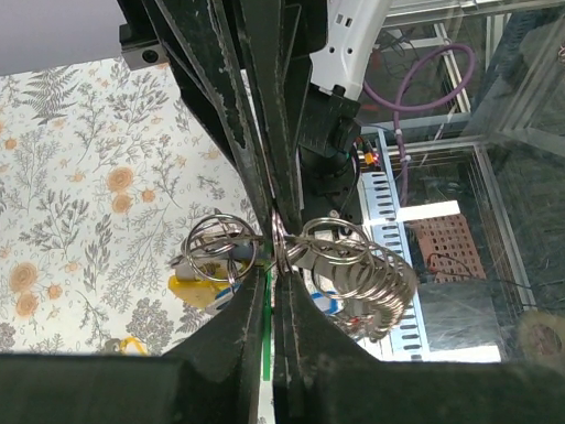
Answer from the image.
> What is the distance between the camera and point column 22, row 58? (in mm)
768
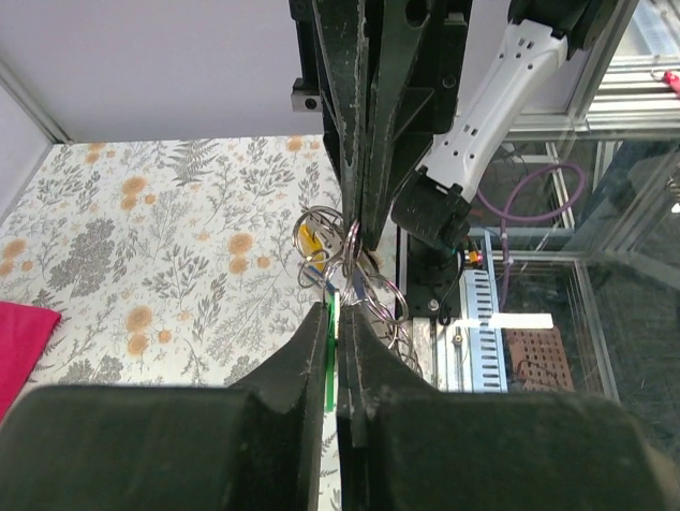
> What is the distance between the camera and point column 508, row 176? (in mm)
688
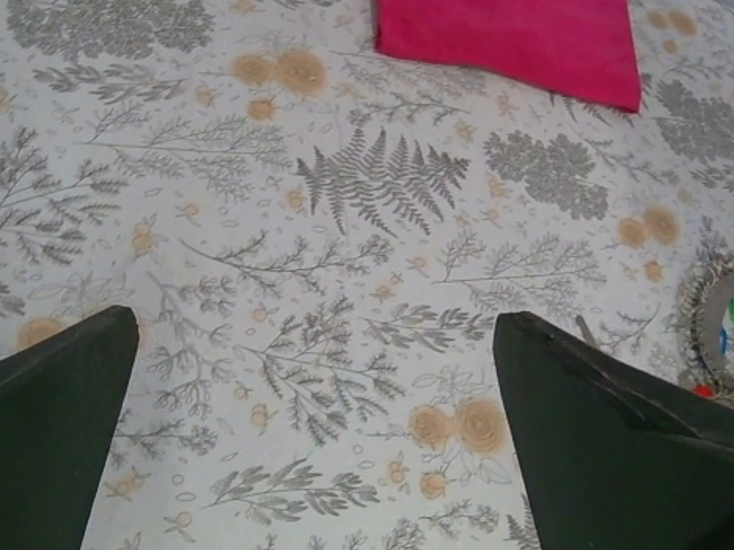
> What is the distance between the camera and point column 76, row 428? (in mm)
113
